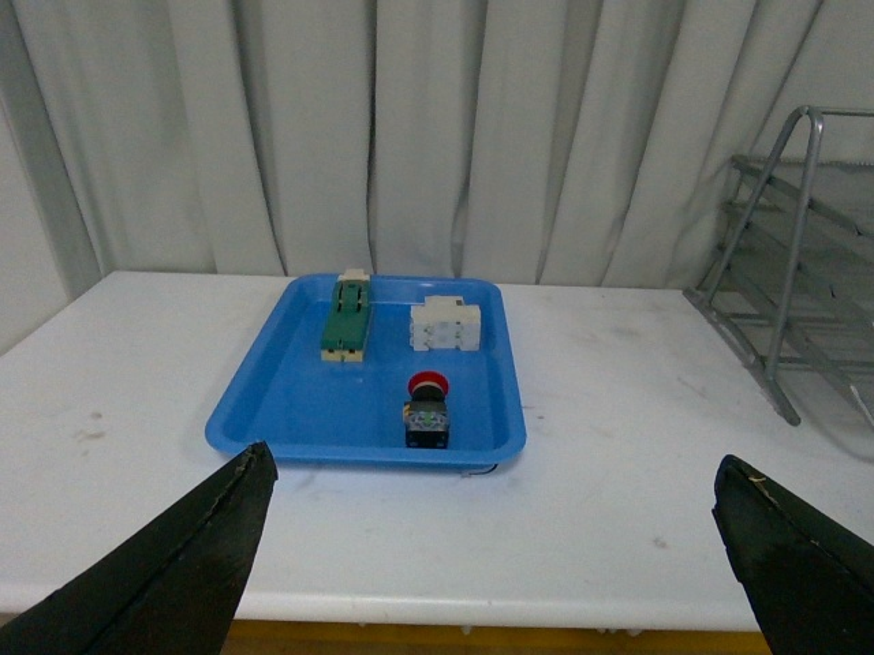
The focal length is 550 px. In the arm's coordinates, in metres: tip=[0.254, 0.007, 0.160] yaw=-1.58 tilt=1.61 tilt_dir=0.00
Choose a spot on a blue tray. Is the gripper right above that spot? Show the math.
Blue tray: pixel (317, 410)
Going straight down, the gripper lands: below the picture
Error right in the picture: about -0.112 m
Error up in the picture: about 0.338 m
Picture right, in the arm's axes = (cos(yaw), sin(yaw)) = (cos(-1.58), sin(-1.58)) = (-0.009, -1.000)
Picture up, in the arm's axes = (-sin(yaw), cos(yaw)) = (1.000, -0.009)
Move = error right * picture right + error up * picture up = -0.112 * (-0.009, -1.000) + 0.338 * (1.000, -0.009) = (0.339, 0.109) m
New position = tip + move = (0.254, 0.007) + (0.339, 0.109) = (0.593, 0.116) m
Length of the move = sqrt(0.339^2 + 0.109^2) = 0.356 m
Lined up (within 0.02 m)? 0.356 >= 0.02, so no
